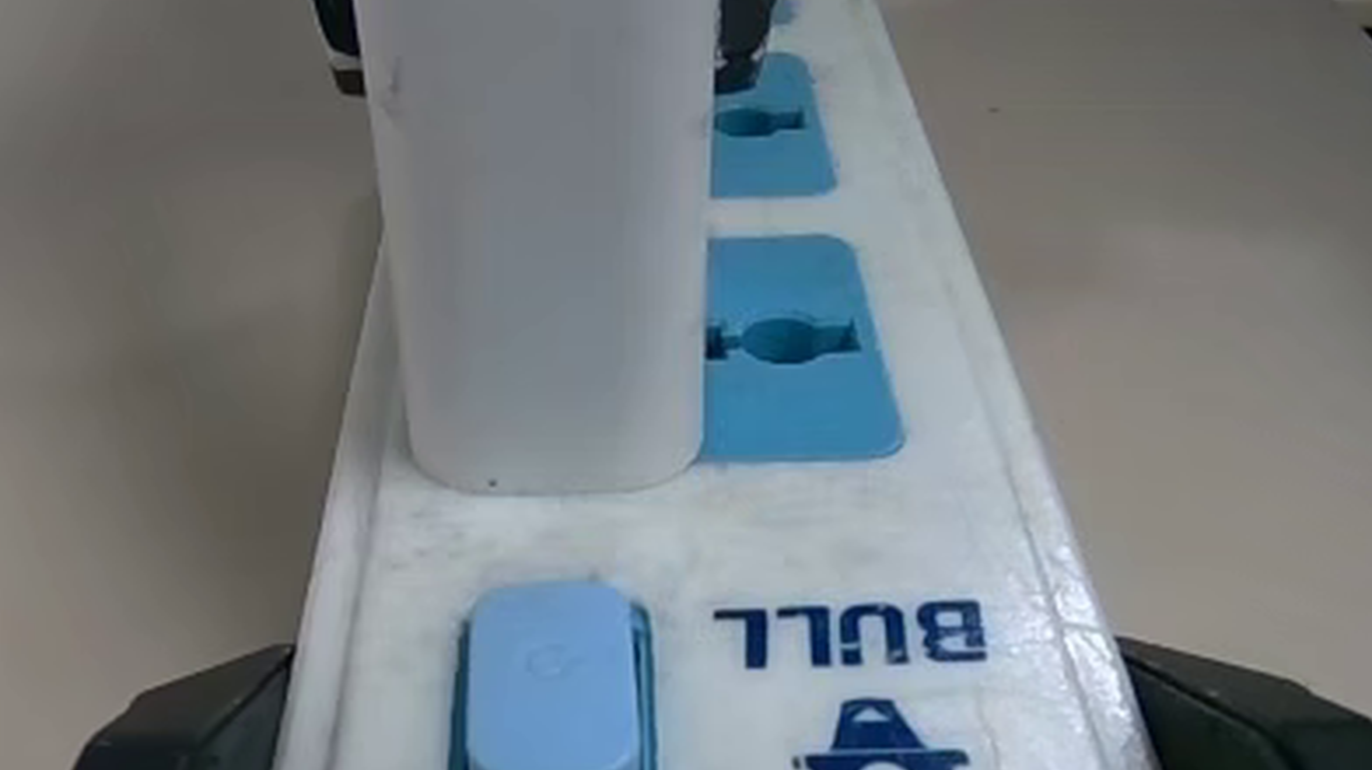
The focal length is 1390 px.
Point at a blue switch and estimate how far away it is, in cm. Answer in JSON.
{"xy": [547, 691], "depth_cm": 8.6}
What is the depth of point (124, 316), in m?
0.18
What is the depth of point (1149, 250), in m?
0.18
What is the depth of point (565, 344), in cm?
9.5
